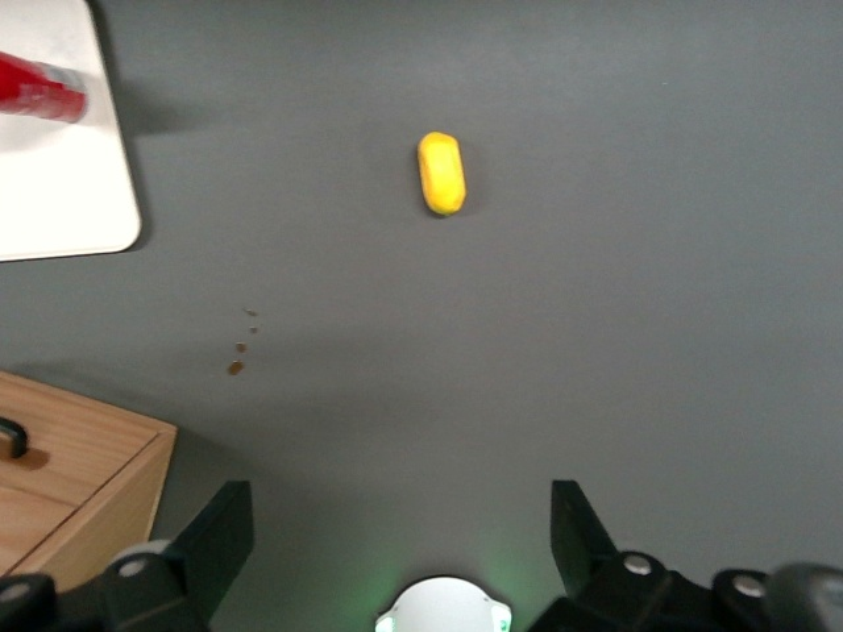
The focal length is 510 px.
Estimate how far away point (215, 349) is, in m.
0.60
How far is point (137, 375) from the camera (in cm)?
60.8
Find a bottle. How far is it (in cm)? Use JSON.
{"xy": [40, 90], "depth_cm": 44.2}
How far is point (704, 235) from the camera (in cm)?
57.6
